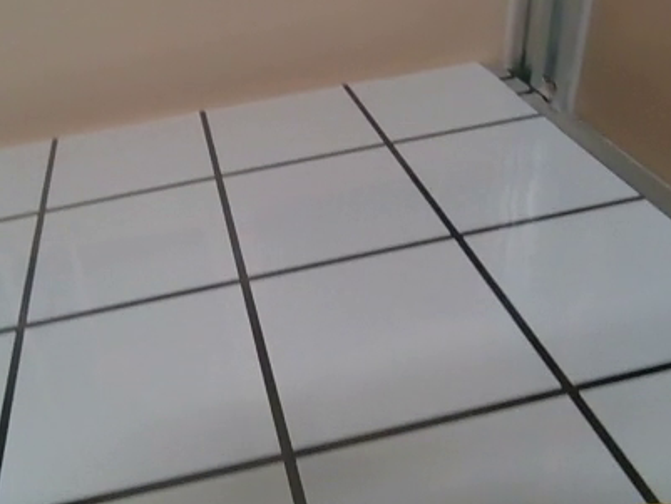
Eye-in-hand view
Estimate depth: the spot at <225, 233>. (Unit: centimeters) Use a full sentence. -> From the viewpoint of this photo, the spot at <225, 233> is 32.7 cm away.
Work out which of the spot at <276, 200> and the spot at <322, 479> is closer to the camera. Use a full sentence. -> Comparing the spot at <276, 200> with the spot at <322, 479>, the nearer to the camera is the spot at <322, 479>.
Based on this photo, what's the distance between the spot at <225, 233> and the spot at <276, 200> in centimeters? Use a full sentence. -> The real-world distance between the spot at <225, 233> and the spot at <276, 200> is approximately 3.7 cm.
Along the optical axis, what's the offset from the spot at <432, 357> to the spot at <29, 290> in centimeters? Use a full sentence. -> The spot at <29, 290> is more remote from the camera than the spot at <432, 357> by 5.0 cm.
